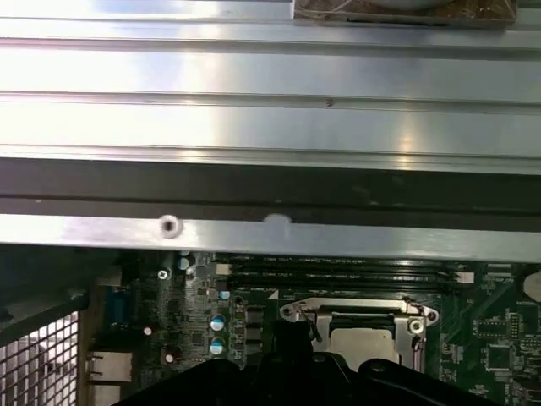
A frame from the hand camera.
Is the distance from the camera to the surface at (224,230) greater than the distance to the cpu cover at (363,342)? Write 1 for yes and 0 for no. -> 0
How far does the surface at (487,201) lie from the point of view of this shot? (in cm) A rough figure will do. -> Around 7 centimeters.
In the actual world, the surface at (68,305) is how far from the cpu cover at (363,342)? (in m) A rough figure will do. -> Just about 0.17 meters.
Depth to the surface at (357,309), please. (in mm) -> Its depth is about 215 millimeters.
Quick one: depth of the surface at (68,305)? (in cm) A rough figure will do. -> About 17 centimeters from the camera.
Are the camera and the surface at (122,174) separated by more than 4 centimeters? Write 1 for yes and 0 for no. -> 1
